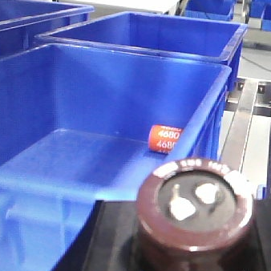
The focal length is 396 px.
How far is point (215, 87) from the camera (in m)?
0.532
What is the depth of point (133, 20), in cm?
110.3
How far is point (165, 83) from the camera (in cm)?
66.1
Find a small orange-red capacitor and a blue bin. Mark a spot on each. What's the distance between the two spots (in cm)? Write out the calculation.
Small orange-red capacitor: pixel (165, 138), depth ≈ 66.6 cm
Blue bin: pixel (97, 98), depth ≈ 69.7 cm
Difference in the image plane ≈ 14.0 cm
Depth difference = 69.7 - 66.6 = 3.1 cm
Distance = sqrt(difference in the image plane^2 + depth difference^2) = sqrt(14.0^2 + 3.1^2) = 14.3 cm
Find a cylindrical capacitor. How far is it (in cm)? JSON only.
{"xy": [194, 250], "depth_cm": 8.6}
